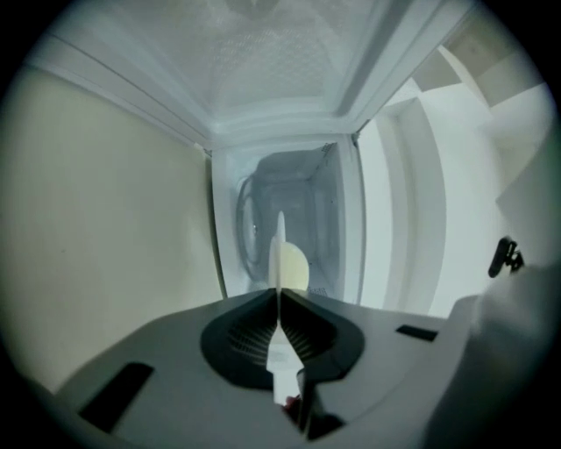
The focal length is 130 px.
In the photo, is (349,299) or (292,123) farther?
(349,299)

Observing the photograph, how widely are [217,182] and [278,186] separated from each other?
10.59 inches

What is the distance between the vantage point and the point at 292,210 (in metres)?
0.45

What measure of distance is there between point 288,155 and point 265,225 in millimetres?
235

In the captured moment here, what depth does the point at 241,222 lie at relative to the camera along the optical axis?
0.749ft

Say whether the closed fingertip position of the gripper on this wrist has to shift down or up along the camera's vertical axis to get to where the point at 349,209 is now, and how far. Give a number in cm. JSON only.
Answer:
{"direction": "up", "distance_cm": 7.5}

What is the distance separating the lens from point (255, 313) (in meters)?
0.07

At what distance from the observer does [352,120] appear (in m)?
0.13

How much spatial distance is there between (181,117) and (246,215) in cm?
18.9

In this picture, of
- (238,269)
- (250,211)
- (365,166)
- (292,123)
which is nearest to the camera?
(292,123)

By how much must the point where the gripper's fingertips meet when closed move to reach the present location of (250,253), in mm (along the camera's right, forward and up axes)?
(-71, 154, -7)

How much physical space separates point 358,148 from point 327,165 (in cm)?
7.2

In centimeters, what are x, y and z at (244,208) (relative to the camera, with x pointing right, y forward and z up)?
(-6.9, 24.8, 3.0)

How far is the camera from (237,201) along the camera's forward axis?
0.22 meters

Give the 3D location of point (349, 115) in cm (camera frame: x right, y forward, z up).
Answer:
(8.1, 12.0, 12.9)

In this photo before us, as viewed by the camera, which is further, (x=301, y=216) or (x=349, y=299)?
(x=301, y=216)

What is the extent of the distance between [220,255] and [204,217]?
0.07m

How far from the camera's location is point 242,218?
234 millimetres

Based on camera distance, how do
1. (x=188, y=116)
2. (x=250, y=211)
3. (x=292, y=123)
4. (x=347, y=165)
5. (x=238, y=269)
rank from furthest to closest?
(x=250, y=211), (x=238, y=269), (x=347, y=165), (x=292, y=123), (x=188, y=116)

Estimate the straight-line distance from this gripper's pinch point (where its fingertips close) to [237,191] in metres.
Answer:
0.17

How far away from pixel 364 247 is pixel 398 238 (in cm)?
44.6

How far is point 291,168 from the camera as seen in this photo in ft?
1.14

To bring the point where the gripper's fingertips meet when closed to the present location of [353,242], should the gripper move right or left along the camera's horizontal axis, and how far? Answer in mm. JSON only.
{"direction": "right", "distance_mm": 101}

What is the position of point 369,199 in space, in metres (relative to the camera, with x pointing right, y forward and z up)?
(0.304, 0.402, 0.083)

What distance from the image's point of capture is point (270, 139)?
7.08 inches

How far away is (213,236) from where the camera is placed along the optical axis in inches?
8.51

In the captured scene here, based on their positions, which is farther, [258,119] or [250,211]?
[250,211]
